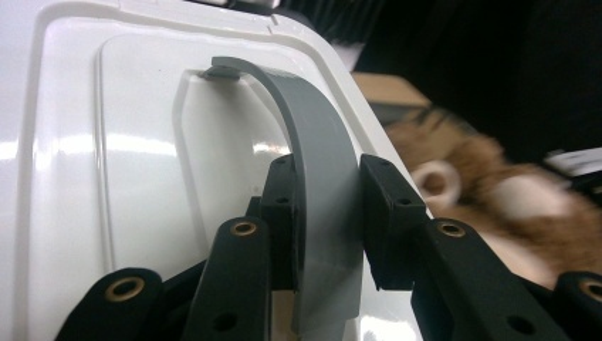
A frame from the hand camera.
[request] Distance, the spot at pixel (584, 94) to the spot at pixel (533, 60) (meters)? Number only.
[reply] 0.204
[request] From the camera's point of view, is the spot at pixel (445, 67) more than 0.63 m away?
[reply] Yes
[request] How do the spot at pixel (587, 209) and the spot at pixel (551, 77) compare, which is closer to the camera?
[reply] spot at pixel (587, 209)
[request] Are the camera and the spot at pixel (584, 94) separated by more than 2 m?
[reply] No
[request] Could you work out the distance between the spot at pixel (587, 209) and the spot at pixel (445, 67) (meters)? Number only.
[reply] 1.256
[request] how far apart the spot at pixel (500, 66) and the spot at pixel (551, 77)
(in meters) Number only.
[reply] 0.186
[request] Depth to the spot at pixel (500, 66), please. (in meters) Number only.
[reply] 1.191
